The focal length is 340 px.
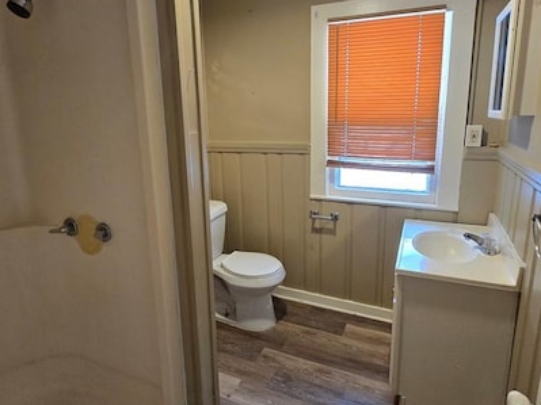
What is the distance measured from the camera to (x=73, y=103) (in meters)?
1.19

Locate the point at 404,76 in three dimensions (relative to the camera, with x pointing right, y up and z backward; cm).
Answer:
(77, 73, -195)

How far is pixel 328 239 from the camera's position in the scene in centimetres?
231

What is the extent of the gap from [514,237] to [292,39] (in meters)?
1.59

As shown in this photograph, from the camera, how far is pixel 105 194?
122 cm

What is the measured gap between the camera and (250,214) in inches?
98.4

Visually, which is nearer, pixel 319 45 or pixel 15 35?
pixel 15 35

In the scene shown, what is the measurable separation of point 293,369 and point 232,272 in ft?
2.05

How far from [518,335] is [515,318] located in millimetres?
59

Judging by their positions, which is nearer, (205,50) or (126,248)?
(126,248)

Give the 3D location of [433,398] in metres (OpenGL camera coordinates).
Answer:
(0.70, -0.85, -1.56)

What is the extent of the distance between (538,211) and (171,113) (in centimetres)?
124

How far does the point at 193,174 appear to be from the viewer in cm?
109

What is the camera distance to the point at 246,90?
7.49 ft

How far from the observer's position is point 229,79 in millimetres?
2314

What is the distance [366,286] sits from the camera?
2273 millimetres

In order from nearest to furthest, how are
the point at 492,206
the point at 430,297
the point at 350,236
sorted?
the point at 430,297, the point at 492,206, the point at 350,236

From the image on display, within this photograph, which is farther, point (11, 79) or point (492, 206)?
point (492, 206)

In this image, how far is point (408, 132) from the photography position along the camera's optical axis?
6.62ft

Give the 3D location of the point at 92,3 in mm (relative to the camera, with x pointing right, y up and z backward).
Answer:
(-576, 645, -1026)

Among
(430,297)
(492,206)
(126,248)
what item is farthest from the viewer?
(492,206)

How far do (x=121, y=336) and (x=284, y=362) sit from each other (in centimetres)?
93

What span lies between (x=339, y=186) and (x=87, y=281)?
156 centimetres
